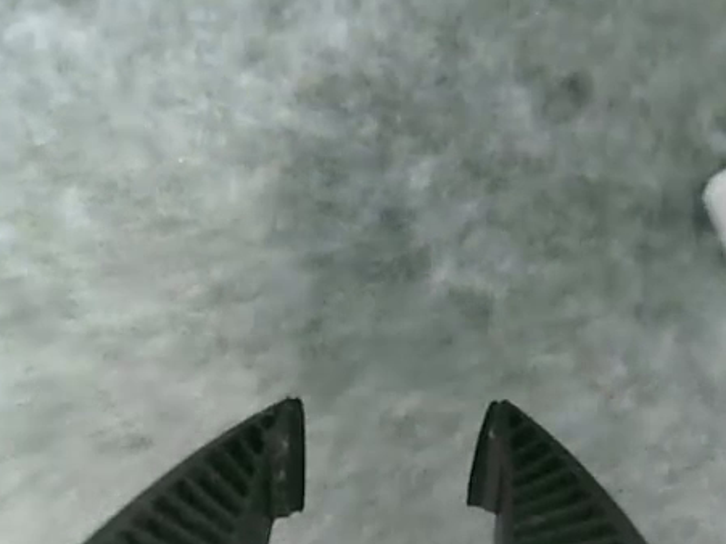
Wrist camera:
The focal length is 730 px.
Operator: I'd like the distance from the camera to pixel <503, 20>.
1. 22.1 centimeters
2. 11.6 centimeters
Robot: 2
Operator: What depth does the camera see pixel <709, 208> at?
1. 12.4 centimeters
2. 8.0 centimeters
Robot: 1
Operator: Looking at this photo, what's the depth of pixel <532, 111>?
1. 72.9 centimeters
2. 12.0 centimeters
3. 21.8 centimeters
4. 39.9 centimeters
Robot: 2
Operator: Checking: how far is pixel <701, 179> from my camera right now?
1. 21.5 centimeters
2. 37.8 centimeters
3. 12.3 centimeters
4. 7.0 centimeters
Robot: 3
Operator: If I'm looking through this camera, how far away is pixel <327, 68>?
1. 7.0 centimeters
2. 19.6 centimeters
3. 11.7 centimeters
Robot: 3
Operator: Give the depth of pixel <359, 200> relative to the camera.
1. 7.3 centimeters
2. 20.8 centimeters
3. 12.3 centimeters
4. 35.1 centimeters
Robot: 3
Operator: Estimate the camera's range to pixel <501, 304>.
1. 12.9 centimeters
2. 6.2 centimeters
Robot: 1
